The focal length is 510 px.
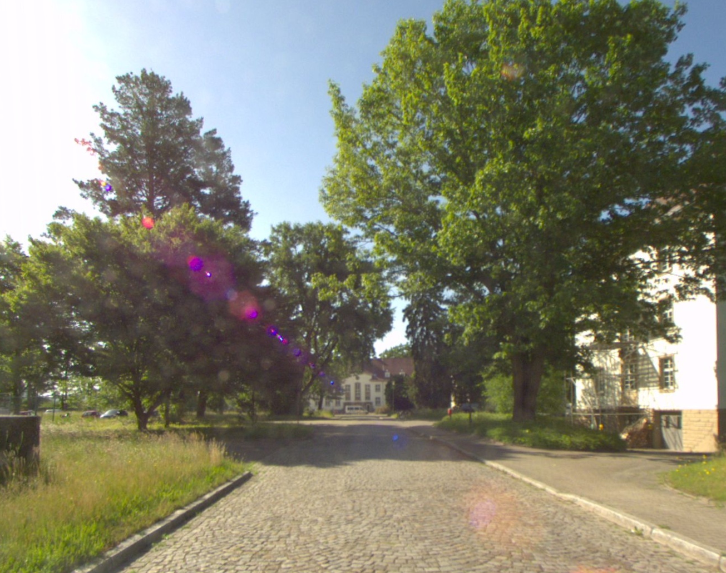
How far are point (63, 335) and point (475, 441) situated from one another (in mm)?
21077

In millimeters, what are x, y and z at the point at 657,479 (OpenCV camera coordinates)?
(6268, 4057, 10197)

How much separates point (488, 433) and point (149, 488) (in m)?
15.4

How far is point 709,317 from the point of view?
1068 inches

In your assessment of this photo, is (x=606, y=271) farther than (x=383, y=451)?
Yes

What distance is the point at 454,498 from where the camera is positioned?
8.38 metres

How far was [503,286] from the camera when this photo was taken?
2273 cm

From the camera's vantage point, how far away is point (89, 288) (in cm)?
2106

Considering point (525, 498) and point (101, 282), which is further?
point (101, 282)

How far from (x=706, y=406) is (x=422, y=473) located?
22825 mm

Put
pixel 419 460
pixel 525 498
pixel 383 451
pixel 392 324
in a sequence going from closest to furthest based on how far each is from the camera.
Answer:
1. pixel 525 498
2. pixel 419 460
3. pixel 383 451
4. pixel 392 324

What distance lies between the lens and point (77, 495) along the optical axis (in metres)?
6.07

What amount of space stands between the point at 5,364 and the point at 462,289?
23.5 meters

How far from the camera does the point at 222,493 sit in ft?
29.2

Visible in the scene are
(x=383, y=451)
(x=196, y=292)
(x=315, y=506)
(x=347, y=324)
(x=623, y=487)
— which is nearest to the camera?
(x=315, y=506)

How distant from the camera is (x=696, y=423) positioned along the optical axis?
26863 mm

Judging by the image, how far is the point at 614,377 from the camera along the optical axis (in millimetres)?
35881

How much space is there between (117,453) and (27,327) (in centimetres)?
1484

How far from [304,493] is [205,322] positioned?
13634 millimetres

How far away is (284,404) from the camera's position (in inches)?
2931

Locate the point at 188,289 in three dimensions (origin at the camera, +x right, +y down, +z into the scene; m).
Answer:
(-8.81, 0.25, 26.15)

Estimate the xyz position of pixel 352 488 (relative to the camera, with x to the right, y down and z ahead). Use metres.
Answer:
(-0.20, 3.88, 9.25)

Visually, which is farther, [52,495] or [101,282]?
[101,282]
